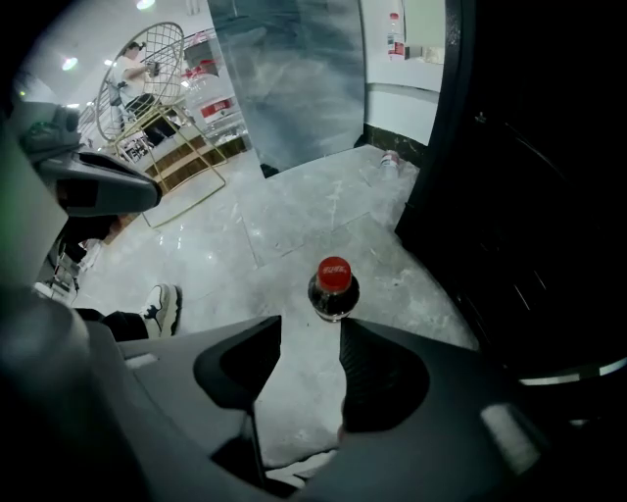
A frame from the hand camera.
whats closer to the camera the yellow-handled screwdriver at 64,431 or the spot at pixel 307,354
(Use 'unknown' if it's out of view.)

unknown

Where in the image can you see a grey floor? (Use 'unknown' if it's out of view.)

293,216

